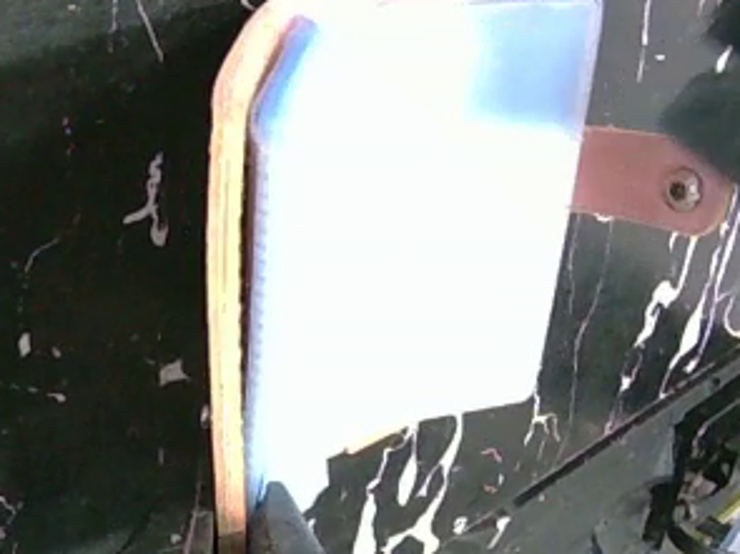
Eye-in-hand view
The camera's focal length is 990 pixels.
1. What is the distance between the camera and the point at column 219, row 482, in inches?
Around 5 in.
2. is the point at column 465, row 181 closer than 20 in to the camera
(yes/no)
yes
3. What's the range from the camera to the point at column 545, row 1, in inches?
Roughly 8 in.
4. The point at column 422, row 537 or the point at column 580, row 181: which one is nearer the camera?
The point at column 580, row 181 is nearer the lens.
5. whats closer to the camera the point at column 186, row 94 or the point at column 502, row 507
It looks like the point at column 186, row 94 is nearer.
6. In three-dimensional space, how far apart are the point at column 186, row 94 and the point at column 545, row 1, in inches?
Around 3 in, point to point.
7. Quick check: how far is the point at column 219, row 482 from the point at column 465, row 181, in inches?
Roughly 4 in.
